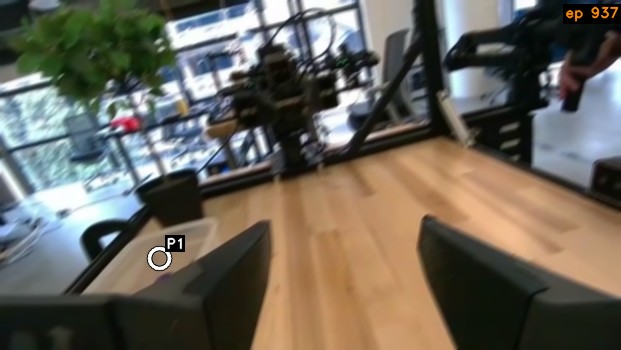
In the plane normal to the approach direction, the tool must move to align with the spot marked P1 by 0.217 metres left and 0.188 metres down.
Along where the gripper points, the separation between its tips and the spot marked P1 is 0.260 metres.
